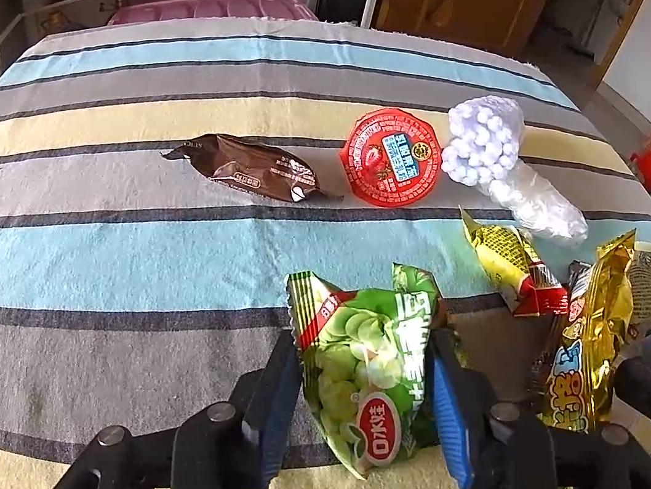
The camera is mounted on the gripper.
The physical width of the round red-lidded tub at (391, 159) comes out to 5 cm.
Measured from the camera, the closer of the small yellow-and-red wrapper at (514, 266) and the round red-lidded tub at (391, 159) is the small yellow-and-red wrapper.
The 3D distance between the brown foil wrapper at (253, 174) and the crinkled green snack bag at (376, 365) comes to 10 cm.
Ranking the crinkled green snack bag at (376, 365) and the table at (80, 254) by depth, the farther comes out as the table.
